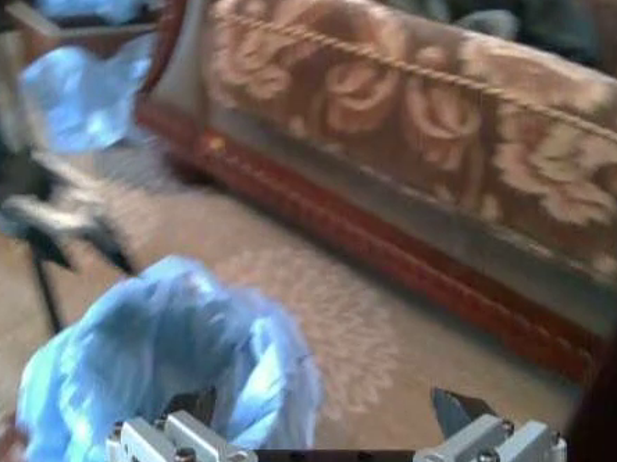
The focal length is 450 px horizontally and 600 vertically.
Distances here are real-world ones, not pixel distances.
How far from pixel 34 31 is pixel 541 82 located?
151.4 centimetres

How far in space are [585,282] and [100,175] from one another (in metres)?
1.17

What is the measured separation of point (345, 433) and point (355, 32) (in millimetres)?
557

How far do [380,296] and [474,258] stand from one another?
245 mm

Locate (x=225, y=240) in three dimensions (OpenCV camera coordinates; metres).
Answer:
(-0.210, 0.019, 1.139)

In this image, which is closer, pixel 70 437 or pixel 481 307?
pixel 70 437

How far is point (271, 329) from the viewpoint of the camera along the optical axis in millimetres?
494

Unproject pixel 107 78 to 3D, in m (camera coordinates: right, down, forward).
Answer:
(-0.675, -0.384, 1.510)

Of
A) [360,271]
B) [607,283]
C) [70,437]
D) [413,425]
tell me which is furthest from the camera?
[360,271]

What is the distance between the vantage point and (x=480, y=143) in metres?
0.77

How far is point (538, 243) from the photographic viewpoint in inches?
29.52

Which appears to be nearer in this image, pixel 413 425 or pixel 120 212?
pixel 413 425

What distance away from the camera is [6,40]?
1687 mm

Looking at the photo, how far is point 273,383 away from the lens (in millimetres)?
448

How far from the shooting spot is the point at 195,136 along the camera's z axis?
118.2 cm

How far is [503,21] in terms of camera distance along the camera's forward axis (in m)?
1.15

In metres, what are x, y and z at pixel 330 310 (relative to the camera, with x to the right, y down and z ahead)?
(0.048, 0.134, 1.016)

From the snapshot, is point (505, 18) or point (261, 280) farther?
point (505, 18)

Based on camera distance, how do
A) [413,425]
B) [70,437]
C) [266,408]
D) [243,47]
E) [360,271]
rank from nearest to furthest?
[70,437] → [266,408] → [413,425] → [243,47] → [360,271]

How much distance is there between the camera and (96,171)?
1.27 meters

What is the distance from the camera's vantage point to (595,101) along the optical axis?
2.372 feet

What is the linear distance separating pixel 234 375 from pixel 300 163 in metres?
0.59

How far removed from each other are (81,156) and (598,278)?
1297 mm
